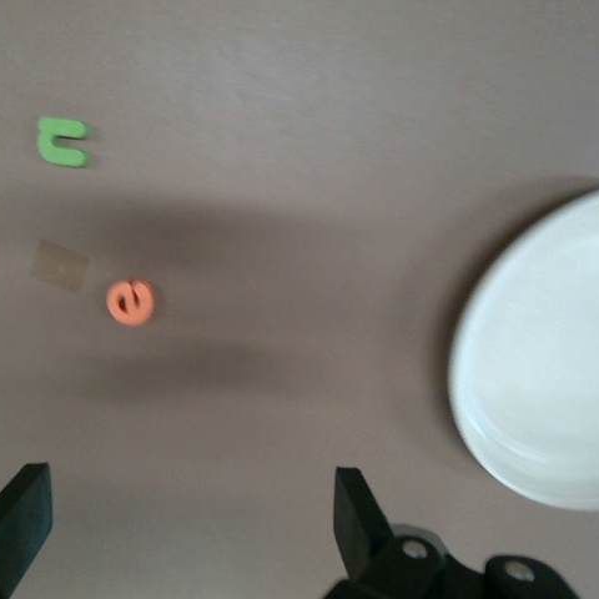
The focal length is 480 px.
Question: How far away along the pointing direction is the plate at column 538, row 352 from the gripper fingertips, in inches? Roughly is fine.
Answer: about 5 in

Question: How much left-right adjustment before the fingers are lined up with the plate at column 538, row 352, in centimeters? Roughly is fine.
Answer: right: 20 cm

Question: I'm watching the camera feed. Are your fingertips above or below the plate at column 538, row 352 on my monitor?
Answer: below

